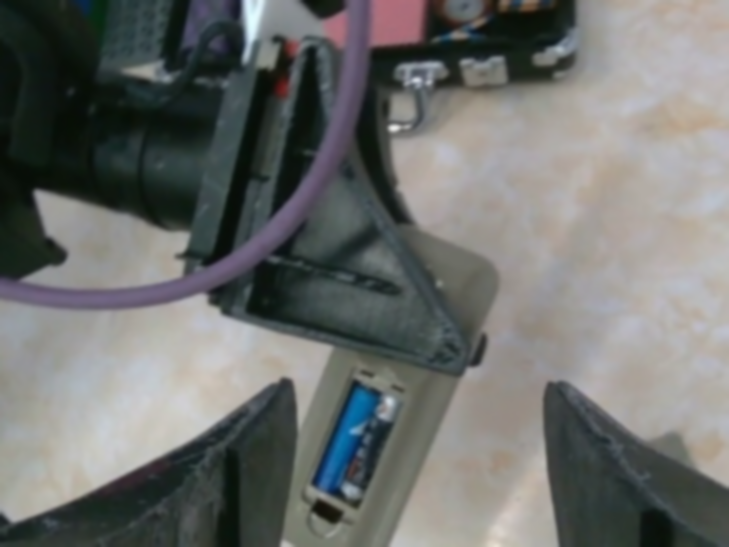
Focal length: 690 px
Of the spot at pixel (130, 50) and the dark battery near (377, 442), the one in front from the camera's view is the dark battery near (377, 442).
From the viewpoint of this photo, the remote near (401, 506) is 25.5 cm away.
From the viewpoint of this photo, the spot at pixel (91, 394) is 47.8 cm away.
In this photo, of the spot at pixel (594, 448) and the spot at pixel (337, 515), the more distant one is the spot at pixel (337, 515).
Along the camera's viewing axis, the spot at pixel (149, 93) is 26.9 cm out.
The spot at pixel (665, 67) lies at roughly 44.4 cm from the camera.
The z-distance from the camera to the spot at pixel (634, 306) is 39.1 cm.
